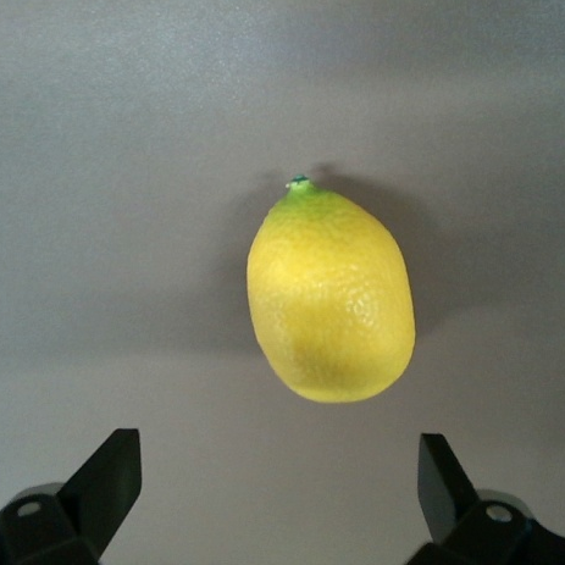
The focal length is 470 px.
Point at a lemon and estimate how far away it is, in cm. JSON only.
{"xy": [328, 295], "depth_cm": 15.8}
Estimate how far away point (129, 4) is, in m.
0.173
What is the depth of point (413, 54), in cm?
17.4
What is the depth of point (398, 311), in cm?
16.8
